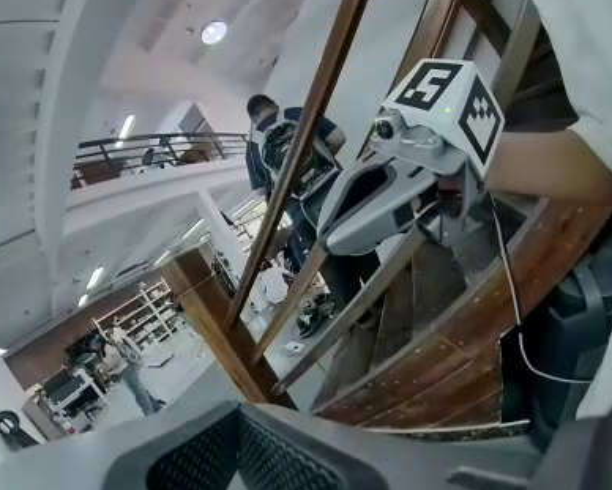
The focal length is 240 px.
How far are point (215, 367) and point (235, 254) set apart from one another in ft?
6.226

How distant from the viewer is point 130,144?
10.404 feet

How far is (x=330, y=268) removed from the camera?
1546mm

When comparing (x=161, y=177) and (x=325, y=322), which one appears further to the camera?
(x=161, y=177)

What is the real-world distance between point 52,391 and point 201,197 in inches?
190.15

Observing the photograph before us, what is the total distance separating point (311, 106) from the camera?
60.2 centimetres

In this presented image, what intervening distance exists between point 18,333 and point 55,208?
16.421ft

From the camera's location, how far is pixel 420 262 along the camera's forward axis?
1.461 m

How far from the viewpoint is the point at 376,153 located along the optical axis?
0.243 metres

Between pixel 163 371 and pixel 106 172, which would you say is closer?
pixel 106 172

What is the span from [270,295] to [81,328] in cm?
517.8

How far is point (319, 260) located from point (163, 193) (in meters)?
3.287

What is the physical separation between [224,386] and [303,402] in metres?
1.110

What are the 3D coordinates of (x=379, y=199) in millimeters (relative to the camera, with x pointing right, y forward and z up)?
(60, 203, 38)

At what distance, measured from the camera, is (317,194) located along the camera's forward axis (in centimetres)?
124.3

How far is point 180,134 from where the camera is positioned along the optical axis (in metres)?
4.210

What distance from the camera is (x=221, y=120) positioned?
597.9cm

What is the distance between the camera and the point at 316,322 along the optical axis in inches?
100.29

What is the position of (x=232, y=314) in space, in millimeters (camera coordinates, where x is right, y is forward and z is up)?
(-303, 938, -292)

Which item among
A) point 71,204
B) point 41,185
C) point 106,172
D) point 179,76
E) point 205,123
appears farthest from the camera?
point 205,123

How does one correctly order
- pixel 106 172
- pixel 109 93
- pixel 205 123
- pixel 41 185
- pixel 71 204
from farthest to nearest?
1. pixel 205 123
2. pixel 109 93
3. pixel 106 172
4. pixel 71 204
5. pixel 41 185

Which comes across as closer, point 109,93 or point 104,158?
point 104,158

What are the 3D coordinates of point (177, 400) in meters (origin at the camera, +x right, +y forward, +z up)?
(-1.486, 2.178, -1.895)
